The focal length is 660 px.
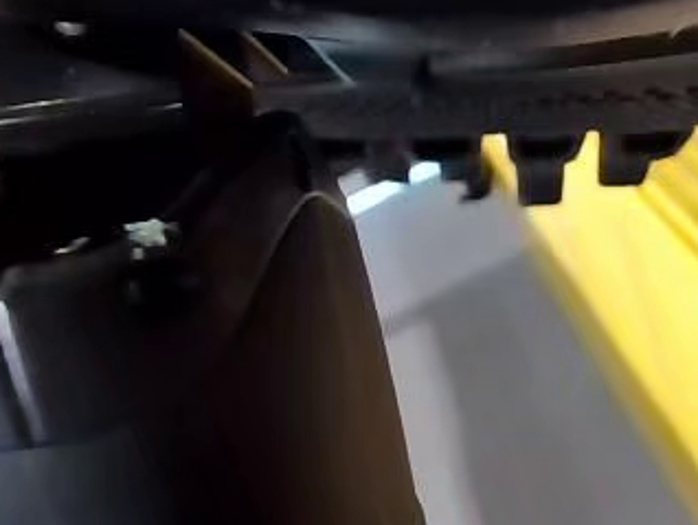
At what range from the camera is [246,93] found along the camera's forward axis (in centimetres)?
7.4

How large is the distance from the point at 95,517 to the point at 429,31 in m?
0.046

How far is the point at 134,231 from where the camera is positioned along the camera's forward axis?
52 mm

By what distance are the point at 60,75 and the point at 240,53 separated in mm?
19

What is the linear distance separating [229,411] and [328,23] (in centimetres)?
3.4

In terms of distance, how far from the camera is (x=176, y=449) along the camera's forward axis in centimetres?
5.3

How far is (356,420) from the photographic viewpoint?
0.243 ft

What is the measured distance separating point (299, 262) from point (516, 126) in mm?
34

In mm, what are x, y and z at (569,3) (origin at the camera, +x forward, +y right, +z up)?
(52, 18, 21)

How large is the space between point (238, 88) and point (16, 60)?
0.81 inches

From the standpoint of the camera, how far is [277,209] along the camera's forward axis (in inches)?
2.56

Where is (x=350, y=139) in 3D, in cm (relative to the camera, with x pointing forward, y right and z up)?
(8.7, 0.0, 1.6)

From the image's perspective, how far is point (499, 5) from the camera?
0.172ft

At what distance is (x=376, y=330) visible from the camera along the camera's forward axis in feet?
0.281

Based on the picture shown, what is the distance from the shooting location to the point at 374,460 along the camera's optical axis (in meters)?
0.077

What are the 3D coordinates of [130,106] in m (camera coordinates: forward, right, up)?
(0.064, -0.020, 0.015)

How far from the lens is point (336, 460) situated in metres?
0.069

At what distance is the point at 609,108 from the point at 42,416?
6.4 cm
